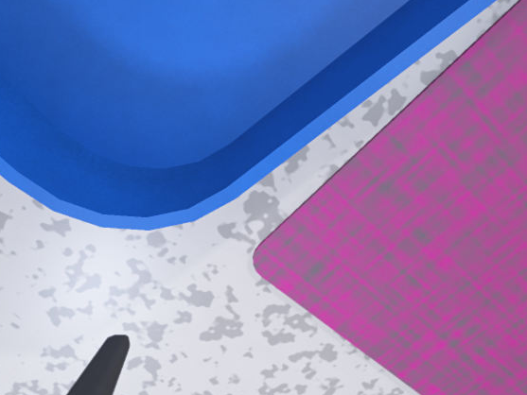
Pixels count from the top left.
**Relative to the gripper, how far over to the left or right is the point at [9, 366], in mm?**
From here, 156mm to the left.

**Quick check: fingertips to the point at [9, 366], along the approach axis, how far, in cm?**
Approximately 11.5cm.

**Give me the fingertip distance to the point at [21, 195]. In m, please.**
Estimated at 0.175m.

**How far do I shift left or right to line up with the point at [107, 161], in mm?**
85mm to the left or so.

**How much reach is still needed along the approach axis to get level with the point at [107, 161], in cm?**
Something like 11.5cm.

